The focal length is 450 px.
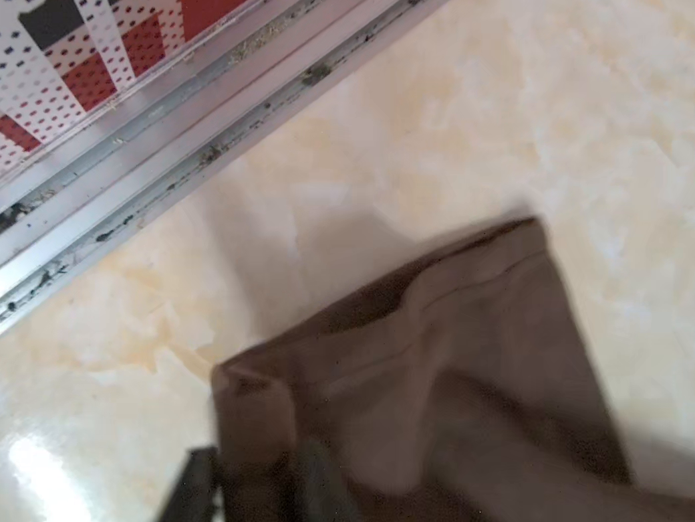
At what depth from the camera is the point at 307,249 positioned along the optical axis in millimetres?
191

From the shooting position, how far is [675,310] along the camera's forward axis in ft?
0.80

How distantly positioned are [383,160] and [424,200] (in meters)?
0.02

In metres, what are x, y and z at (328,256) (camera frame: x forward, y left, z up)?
(0.193, 0.009, 0.002)

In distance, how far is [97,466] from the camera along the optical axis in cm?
16.2

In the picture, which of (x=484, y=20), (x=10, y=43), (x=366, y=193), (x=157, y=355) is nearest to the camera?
(x=10, y=43)

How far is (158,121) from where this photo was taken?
21.0cm

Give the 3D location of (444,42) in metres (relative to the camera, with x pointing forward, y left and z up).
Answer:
(0.214, -0.043, 0.095)

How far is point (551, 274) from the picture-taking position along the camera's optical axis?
0.702 ft

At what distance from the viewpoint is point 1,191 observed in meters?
0.19

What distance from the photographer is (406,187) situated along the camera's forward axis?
0.20 m

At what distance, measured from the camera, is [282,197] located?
18.8cm

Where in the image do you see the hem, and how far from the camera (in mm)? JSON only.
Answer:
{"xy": [479, 270], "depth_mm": 198}

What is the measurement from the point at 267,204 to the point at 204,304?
0.153 ft

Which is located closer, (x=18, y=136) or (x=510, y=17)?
(x=18, y=136)

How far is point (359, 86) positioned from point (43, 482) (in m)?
0.20

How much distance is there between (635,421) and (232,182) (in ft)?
0.65

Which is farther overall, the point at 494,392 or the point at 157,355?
the point at 494,392
